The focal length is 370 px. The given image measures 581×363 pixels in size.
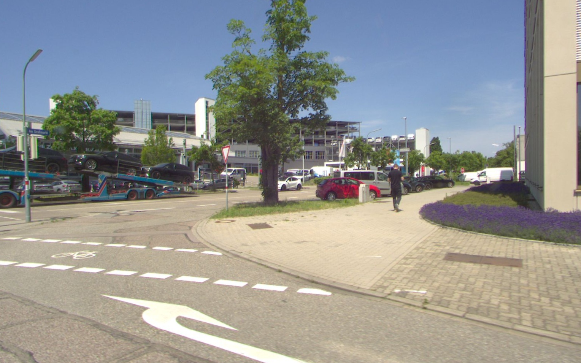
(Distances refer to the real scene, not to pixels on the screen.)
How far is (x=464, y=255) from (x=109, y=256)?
7151 millimetres

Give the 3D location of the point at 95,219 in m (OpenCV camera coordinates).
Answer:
(-7.84, 1.45, 15.02)

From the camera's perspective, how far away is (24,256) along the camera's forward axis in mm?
7781

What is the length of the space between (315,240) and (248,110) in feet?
32.3

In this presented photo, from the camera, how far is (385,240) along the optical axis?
8.85 meters

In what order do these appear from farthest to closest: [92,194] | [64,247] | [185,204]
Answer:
1. [92,194]
2. [185,204]
3. [64,247]

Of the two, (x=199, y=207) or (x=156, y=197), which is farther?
(x=156, y=197)

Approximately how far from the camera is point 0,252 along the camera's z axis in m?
8.28

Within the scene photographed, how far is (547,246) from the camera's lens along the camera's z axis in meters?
7.74

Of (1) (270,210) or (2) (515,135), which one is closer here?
(1) (270,210)

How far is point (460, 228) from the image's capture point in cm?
978

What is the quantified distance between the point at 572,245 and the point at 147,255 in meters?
8.84

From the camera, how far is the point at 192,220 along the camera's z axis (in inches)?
580

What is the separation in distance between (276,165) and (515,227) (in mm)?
12114

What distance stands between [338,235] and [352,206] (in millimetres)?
8773

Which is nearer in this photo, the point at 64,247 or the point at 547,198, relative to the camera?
the point at 64,247

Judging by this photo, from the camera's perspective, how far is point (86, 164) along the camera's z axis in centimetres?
2498

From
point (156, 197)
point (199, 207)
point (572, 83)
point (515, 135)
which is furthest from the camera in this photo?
point (515, 135)

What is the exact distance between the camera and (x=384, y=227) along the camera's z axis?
10829mm

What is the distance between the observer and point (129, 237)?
10.4 meters

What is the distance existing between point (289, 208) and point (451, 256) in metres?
10.1

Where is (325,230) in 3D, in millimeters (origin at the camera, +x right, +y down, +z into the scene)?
(1028, 1364, 10859)

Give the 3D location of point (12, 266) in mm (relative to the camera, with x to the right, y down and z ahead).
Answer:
(-5133, 1508, 6899)
